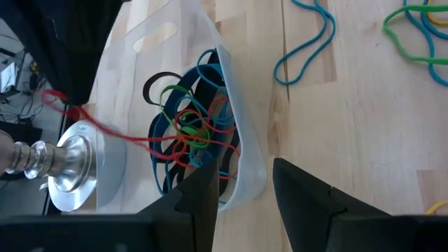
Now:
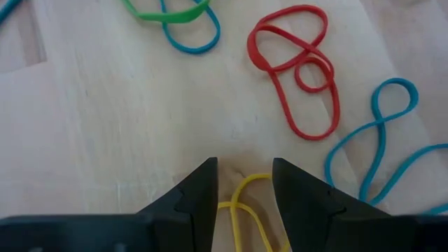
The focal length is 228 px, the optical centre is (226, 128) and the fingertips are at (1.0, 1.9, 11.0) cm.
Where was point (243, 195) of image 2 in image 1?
out of view
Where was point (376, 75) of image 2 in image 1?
out of view
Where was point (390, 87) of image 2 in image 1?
out of view
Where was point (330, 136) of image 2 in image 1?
out of view
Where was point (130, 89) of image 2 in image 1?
[392, 105]
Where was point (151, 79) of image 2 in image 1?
[411, 101]
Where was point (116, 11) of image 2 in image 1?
[389, 53]
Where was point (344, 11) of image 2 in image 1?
out of view
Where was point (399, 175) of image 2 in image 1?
out of view
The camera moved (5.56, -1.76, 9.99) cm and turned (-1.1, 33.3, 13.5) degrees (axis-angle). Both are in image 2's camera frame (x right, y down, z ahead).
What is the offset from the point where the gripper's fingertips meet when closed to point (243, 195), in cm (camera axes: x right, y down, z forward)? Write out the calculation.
Same point in image 1: out of view, so can't triangulate
Estimated depth ≈ 11.0 cm
Right of the camera = (x − centre x) × depth / focal length = (243 − 226) × 11.0 / 228 = 0.8 cm
Down from the camera = (y − centre y) × depth / focal length = (195 − 128) × 11.0 / 228 = 3.2 cm
Offset = (right, down, depth) − fingertips = (0.8, 3.2, 11.0) − (1.0, 1.9, 11.0) = (-0.2, 1.3, 0.0) cm
Between the fingers? maybe
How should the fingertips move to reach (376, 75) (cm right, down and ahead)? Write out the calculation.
Same point in image 1: out of view, so can't triangulate
Estimated depth ≈ 12.3 cm
Right of the camera = (x − centre x) × depth / focal length = (376 − 226) × 12.3 / 228 = 8.1 cm
Down from the camera = (y − centre y) × depth / focal length = (75 − 128) × 12.3 / 228 = -2.9 cm
Offset = (right, down, depth) − fingertips = (8.1, -2.9, 12.3) − (1.0, 1.9, 11.0) = (7.1, -4.8, 1.3) cm
Between the fingers? no
